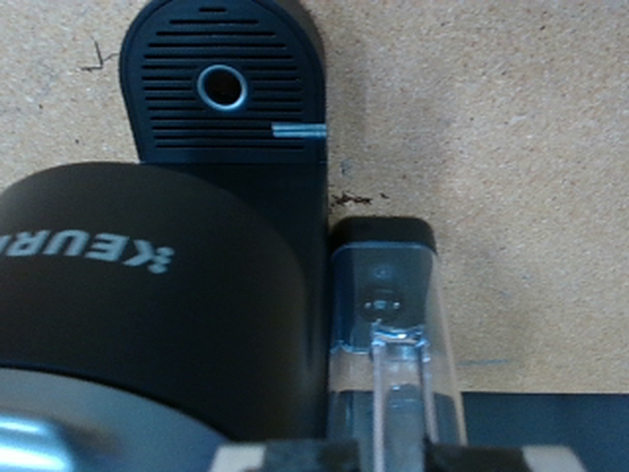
> does the camera sit more than 2.6 inches from the surface at (77, 240)
Answer yes or no.
yes
> Do you think the surface at (146, 219) or the surface at (378, 238) is closer to the camera?
surface at (146, 219)
> What's the range from the camera to the surface at (569, 117) (inches)? Leave out the unit.
15.2
> Looking at this photo, would you say the surface at (565, 221) is nearer to the camera than the surface at (504, 339)? Answer yes or no.
yes
